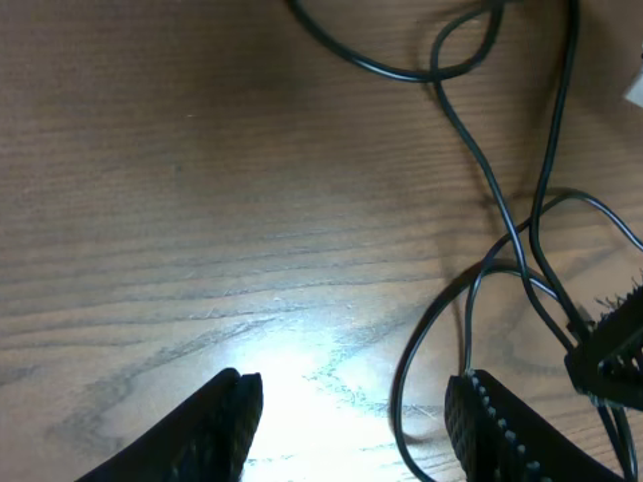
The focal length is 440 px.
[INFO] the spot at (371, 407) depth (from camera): 22.5 cm
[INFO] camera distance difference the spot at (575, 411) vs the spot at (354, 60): 3.8 cm
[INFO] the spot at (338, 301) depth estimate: 21.7 cm
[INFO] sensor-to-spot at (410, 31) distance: 20.8 cm
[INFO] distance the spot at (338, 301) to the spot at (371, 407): 6.0 cm
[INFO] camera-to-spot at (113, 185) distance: 19.8 cm
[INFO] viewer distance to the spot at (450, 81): 21.3 cm
